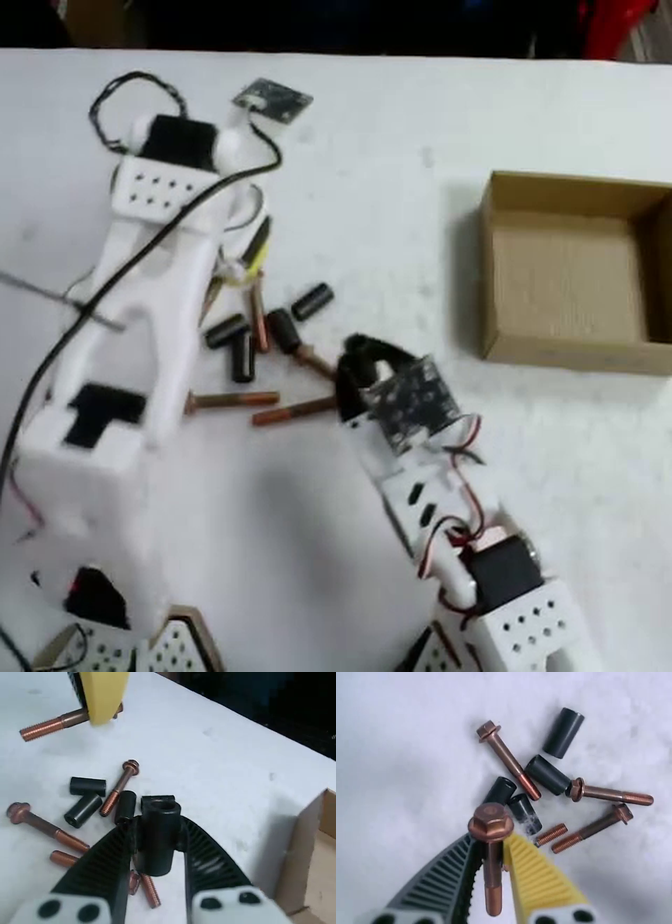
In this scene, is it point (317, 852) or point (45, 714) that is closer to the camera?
point (317, 852)

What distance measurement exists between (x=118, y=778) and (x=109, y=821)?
62mm

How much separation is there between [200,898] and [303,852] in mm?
165

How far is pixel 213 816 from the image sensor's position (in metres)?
0.260

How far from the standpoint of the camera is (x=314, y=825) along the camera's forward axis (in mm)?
216

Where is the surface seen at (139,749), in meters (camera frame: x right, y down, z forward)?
(-0.046, -0.066, 0.319)

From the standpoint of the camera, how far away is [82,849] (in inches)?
7.80

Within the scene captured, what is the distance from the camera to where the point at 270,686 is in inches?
17.87

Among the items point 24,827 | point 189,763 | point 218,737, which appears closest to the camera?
point 24,827

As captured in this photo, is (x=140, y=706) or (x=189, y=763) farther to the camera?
(x=140, y=706)

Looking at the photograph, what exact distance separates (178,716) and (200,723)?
0.128 ft

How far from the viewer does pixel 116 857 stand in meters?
0.100

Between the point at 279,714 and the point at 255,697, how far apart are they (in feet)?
0.230

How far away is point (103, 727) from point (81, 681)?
18.1 cm

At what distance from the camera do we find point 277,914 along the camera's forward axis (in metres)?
0.073

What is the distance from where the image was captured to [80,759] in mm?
285

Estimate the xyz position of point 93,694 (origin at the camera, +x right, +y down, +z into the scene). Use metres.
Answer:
(-0.049, -0.064, 0.146)

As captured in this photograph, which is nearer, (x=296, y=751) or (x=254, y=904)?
(x=254, y=904)

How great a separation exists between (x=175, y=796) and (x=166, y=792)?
1.2cm

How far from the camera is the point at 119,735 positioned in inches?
13.13

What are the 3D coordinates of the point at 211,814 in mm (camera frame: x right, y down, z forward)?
(42, 18, 261)

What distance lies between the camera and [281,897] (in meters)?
0.194

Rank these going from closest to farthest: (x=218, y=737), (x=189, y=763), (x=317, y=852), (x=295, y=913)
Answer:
(x=295, y=913) < (x=317, y=852) < (x=189, y=763) < (x=218, y=737)
